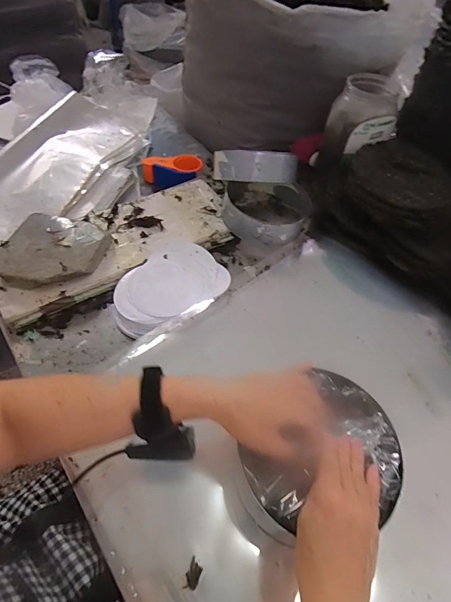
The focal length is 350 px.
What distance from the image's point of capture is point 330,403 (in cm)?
41.0

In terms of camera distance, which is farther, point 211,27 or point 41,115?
point 41,115

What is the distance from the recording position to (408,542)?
40.6cm

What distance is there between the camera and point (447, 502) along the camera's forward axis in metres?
0.43

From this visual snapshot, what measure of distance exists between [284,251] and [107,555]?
54.4cm

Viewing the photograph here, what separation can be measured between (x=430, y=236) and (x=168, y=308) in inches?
18.42

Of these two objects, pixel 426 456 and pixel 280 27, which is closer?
pixel 426 456

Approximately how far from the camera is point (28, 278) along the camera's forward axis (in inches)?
21.95

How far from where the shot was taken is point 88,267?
585 millimetres

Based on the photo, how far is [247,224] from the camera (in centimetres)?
65.4

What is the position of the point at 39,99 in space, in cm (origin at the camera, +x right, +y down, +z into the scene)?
(-56.2, -60.8, 104.2)

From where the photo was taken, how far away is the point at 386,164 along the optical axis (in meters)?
0.66

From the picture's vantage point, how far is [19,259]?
57.7 cm

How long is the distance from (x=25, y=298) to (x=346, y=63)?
0.84 meters

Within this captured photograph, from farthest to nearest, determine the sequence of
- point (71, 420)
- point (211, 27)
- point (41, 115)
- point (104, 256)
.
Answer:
point (41, 115) → point (211, 27) → point (104, 256) → point (71, 420)

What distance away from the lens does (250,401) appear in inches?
13.68

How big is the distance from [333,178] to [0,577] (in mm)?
791

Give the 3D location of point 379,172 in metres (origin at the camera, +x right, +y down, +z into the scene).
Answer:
(0.290, -0.243, 0.651)

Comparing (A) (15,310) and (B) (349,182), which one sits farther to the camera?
(B) (349,182)

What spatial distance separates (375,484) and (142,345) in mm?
356

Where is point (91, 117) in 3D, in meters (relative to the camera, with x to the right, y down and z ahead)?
(-0.407, -0.553, 1.045)

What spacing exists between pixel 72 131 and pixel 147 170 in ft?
0.91

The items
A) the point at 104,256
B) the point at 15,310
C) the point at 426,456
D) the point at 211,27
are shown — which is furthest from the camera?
the point at 211,27
